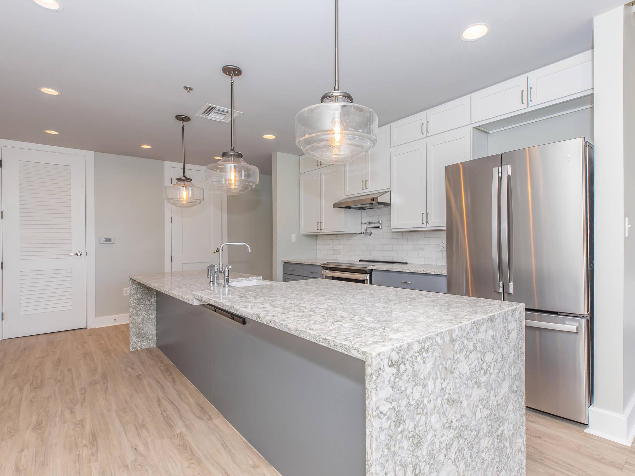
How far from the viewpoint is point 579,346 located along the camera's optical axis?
76.5 inches

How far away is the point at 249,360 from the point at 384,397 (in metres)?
1.12

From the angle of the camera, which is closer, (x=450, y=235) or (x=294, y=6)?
(x=294, y=6)

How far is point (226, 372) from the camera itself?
6.98 ft

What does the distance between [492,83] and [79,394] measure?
13.0 feet

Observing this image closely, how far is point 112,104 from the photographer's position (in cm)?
317

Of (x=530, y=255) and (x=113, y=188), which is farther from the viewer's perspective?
(x=113, y=188)

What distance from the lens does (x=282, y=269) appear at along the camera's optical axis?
478 cm

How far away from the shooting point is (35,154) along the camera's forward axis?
14.6 ft

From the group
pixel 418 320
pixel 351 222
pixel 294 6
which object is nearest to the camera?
pixel 418 320

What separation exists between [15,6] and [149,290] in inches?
99.3

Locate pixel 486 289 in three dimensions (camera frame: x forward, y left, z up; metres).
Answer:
(2.34, -1.18, -0.36)

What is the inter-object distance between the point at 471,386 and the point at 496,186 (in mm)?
1543

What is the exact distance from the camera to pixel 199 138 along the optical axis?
4.20 m

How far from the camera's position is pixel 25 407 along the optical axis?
244 cm

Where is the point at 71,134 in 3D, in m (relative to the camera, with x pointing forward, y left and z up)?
(4.04, 2.78, 1.18)

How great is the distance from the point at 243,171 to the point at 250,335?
1468mm

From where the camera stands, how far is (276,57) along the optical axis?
7.76ft

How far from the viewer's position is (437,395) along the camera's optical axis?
104 cm

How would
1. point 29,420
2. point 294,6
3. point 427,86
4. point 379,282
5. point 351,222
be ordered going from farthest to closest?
point 351,222, point 379,282, point 427,86, point 29,420, point 294,6

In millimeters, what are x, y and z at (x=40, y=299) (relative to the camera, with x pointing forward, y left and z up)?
(4512, 3487, -773)

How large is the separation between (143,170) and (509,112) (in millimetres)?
4803

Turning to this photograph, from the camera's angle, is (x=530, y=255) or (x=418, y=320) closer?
(x=418, y=320)
